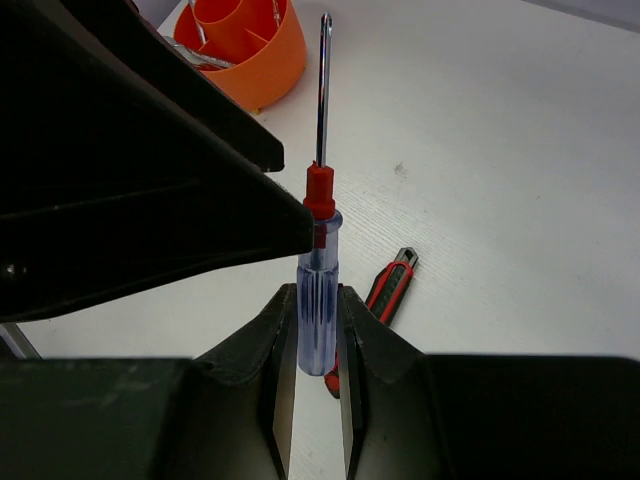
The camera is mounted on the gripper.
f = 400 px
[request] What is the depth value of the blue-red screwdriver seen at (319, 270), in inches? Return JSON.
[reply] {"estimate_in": 5.2}
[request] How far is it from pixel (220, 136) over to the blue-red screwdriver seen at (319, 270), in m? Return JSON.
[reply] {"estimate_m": 0.075}
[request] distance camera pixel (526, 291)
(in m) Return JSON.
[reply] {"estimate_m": 0.362}
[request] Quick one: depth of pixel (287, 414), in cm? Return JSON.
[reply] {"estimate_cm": 9.7}
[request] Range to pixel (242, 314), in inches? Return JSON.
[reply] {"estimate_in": 17.0}
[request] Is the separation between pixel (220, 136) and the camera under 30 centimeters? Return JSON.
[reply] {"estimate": true}
